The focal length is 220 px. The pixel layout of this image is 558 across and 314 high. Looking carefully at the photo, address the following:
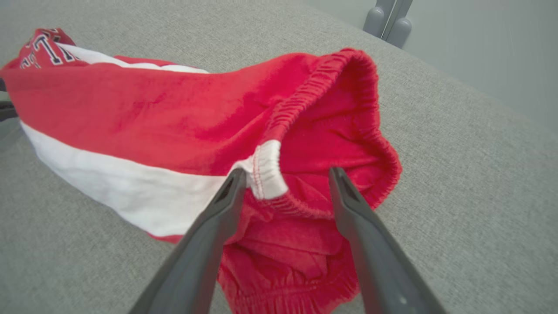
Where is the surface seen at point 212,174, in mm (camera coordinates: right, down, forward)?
(-33, 9, 108)

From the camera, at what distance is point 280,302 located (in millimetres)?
102

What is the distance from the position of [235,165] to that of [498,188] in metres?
0.188

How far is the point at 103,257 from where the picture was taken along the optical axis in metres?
0.133

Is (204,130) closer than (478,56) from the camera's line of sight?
Yes

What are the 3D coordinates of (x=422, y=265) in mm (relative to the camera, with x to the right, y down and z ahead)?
(86, 65, 125)

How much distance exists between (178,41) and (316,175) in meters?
0.207

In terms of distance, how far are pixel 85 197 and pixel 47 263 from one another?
0.154 feet

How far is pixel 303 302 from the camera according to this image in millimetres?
103

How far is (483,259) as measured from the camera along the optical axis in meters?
0.127

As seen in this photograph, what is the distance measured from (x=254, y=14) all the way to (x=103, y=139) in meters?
0.220

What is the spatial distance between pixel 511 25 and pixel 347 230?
0.539 metres

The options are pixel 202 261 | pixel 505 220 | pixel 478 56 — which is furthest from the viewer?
pixel 478 56

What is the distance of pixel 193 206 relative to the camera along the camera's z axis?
0.353 ft

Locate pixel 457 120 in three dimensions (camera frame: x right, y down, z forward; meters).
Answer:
(0.155, -0.031, 0.181)

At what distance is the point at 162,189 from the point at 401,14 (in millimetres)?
588

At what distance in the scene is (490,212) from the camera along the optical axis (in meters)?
0.141

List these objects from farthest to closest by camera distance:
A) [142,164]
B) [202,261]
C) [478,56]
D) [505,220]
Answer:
1. [478,56]
2. [505,220]
3. [142,164]
4. [202,261]

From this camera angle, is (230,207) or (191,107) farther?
(191,107)

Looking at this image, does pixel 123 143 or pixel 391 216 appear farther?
pixel 391 216

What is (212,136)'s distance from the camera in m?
0.117

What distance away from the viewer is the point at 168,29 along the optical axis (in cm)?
23.5

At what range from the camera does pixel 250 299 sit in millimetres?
102
